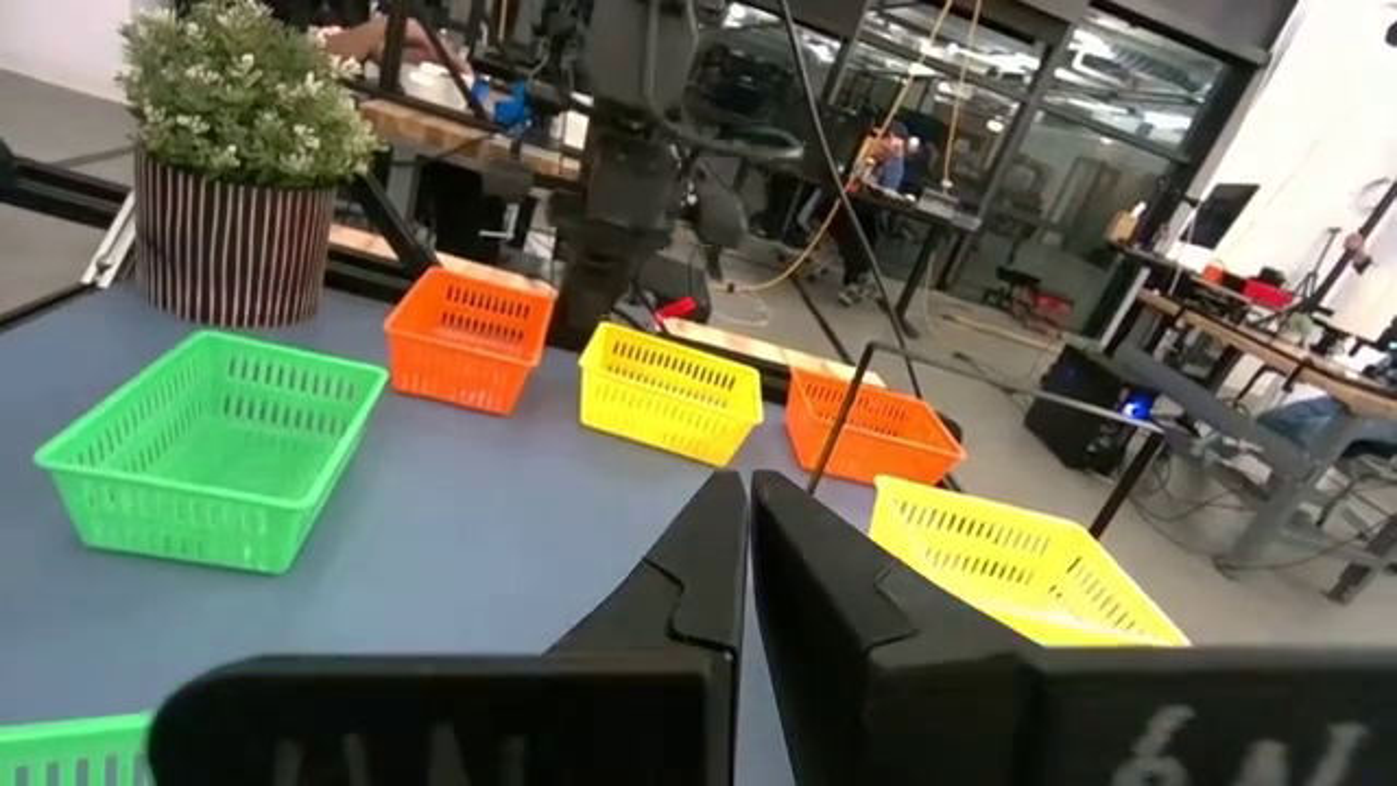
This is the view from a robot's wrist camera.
The physical width of the yellow basket at [671, 396] comes out to 14.5 centimetres.
In terms of distance to the camera, between the green basket at [225, 413] and the orange basket at [468, 324] the larger belongs to the orange basket.
Relative to the camera, the yellow basket at [671, 396] sits at a depth of 56.3 centimetres.
Straight-line distance, the yellow basket at [671, 396] to the green basket at [225, 413]: 30.1 centimetres.
